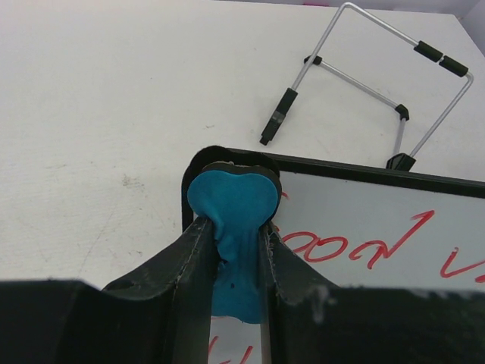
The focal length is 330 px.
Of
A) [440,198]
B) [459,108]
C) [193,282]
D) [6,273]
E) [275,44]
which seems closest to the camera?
[193,282]

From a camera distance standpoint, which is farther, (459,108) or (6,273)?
(459,108)

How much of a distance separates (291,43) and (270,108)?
0.419ft

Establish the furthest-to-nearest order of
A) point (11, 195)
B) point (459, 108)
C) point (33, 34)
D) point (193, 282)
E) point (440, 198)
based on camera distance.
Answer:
1. point (459, 108)
2. point (33, 34)
3. point (11, 195)
4. point (440, 198)
5. point (193, 282)

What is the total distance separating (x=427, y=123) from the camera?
447 mm

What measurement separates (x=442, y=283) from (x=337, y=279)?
46 mm

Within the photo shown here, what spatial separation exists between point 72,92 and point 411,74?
459mm

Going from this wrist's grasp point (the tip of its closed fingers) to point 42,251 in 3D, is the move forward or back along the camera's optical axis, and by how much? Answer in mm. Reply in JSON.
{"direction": "forward", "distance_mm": 113}

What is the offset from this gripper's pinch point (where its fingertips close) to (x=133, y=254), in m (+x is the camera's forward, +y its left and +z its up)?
(0.128, 0.089, -0.043)

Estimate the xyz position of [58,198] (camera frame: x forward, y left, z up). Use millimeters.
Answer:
(283, 158, -15)

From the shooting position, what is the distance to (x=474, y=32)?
62.1 cm

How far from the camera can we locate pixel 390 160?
0.39 metres

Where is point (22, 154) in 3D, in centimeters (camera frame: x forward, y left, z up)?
(29.3, 19.6, 2.5)

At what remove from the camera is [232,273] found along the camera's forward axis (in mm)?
137

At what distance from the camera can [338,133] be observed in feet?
1.31

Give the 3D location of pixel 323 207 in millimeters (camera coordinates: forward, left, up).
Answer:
(141, -35, -11)

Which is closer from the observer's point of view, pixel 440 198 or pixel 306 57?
pixel 440 198

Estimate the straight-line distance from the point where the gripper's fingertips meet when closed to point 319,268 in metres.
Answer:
0.05

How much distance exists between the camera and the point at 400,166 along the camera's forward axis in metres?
0.36

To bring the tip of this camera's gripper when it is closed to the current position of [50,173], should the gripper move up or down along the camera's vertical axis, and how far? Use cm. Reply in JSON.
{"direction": "up", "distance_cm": 2.6}

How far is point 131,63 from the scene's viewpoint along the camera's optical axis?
36.9cm

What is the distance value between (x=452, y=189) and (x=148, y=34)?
0.38 metres

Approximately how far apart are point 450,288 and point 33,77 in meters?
0.39

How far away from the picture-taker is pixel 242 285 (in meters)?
0.14

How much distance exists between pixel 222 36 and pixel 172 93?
4.71 inches

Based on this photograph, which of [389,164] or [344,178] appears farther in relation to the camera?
[389,164]

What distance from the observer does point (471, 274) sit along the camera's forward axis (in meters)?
0.14
